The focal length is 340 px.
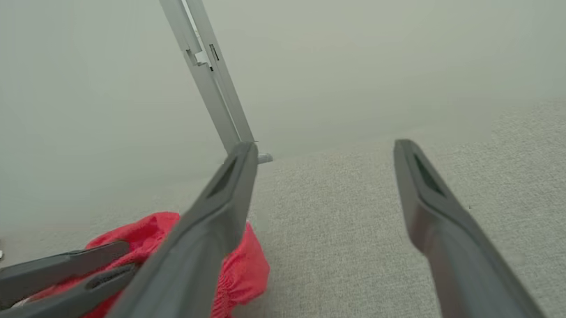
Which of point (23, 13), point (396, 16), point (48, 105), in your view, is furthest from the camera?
point (48, 105)

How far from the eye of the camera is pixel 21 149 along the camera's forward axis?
868mm

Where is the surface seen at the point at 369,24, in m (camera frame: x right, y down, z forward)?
(0.169, -0.263, 0.639)

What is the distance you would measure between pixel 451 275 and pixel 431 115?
71.4 cm

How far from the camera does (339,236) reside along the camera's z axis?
0.306 m

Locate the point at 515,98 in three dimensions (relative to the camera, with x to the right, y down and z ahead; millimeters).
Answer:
(492, -126, 676)

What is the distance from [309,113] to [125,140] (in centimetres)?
43.1

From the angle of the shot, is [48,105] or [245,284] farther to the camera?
[48,105]

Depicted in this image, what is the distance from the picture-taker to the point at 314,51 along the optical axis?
2.221 ft

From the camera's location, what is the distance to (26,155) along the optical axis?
0.875 metres

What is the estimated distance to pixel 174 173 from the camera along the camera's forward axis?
86.0 cm

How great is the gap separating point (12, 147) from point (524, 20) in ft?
3.824

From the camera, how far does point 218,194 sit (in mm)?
91

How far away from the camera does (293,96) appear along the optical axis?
2.397ft

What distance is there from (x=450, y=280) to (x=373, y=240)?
227 mm

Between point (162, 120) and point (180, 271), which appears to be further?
point (162, 120)

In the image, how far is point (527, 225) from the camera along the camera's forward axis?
0.253 meters

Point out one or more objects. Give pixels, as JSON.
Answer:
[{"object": "garment", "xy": [235, 272]}]
